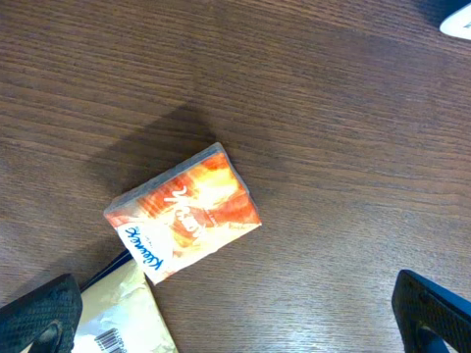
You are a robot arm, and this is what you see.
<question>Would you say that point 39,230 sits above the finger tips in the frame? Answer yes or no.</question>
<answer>Yes</answer>
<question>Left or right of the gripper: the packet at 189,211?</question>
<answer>left</answer>
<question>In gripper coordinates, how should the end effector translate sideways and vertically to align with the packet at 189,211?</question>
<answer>2.6 centimetres to the left / 2.0 centimetres down</answer>
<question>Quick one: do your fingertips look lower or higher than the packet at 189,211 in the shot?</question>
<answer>Lower</answer>
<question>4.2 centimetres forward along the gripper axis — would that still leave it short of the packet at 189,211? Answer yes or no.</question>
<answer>Yes</answer>
